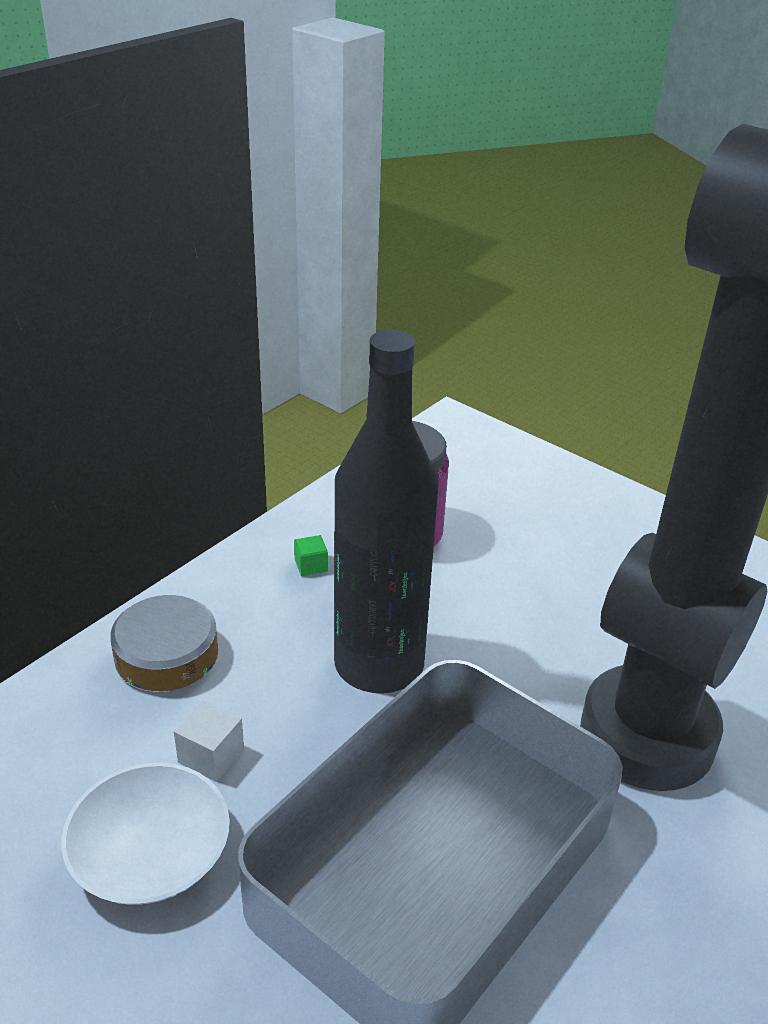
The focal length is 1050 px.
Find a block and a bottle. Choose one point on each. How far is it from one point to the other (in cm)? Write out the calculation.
Block: pixel (209, 740), depth ≈ 76.3 cm
Bottle: pixel (384, 532), depth ≈ 74.9 cm
Gap in the image plane ≈ 19.8 cm
Depth gap = 76.3 - 74.9 = 1.4 cm
Straight-line distance = √(gap in the image plane² + depth gap²) = √(19.8² + 1.4²) = 19.8 cm
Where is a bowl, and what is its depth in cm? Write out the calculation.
Location: (145, 833)
Edges: (64, 860), (226, 806)
Apparent size = √((226 - 64)² + (860 - 806)²) = 171 px
Actual size ≈ 11.0 cm
Distance = focal length · actual size / apparent size = 1050 · 11.0 / 171 = 67.5 cm
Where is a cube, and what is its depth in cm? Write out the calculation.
Location: (311, 555)
Edges: (308, 537), (314, 573)
Apparent size = √((314 - 308)² + (573 - 537)²) = 36 px
Actual size ≈ 3.4 cm
Distance = focal length · actual size / apparent size = 1050 · 3.4 / 36 = 99.2 cm
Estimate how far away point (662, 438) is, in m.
2.611
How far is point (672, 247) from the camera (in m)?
3.530
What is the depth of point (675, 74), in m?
4.244
